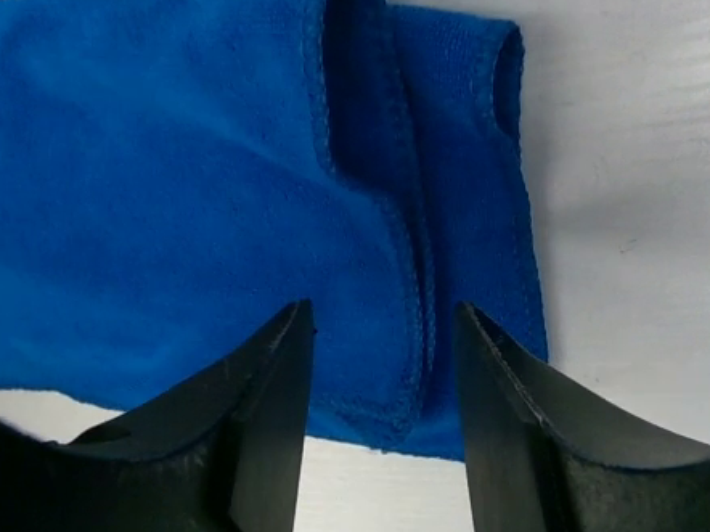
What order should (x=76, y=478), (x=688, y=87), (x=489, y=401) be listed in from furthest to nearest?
(x=688, y=87) → (x=489, y=401) → (x=76, y=478)

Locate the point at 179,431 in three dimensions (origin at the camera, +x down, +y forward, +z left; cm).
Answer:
(1.9, 7.6, 2.1)

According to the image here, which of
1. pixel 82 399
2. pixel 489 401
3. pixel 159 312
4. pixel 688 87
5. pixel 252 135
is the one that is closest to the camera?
pixel 489 401

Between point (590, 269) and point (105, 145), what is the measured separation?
0.14 metres

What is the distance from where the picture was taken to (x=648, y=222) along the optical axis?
6.09 inches

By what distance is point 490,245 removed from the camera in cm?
16.1

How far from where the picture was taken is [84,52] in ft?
0.56

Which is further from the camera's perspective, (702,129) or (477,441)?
(702,129)

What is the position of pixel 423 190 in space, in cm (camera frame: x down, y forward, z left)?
(-1.9, 15.9, -1.7)

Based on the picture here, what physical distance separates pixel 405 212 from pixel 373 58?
0.127 ft

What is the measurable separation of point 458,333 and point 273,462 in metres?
0.05

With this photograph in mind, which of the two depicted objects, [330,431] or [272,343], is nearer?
[272,343]

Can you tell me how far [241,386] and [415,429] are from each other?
113mm

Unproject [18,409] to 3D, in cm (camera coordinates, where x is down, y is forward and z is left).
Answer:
(6.9, 31.3, 16.1)

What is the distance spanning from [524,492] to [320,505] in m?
0.21

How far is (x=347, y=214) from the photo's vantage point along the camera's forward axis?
167 millimetres

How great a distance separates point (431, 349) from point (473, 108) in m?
0.07

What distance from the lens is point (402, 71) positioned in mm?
148

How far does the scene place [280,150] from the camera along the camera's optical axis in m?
0.16

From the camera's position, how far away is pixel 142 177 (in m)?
0.19

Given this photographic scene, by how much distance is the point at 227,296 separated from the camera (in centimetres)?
20.0

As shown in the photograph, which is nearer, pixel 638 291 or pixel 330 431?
pixel 638 291

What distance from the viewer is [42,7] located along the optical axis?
0.17 m
